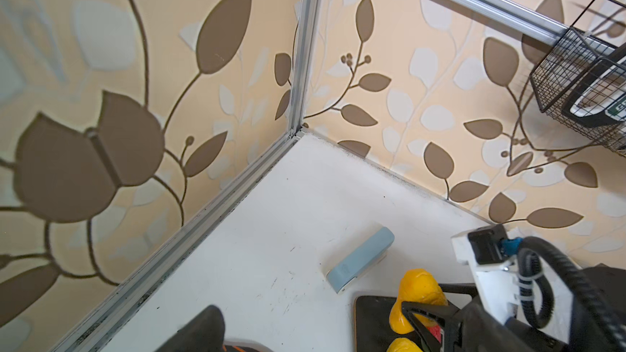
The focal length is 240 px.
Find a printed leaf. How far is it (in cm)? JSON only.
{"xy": [207, 151], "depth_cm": 46.0}
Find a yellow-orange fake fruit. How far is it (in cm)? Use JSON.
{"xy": [419, 288], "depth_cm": 30.0}
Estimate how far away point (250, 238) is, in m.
0.465
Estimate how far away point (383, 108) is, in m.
0.643
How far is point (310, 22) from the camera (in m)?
0.568
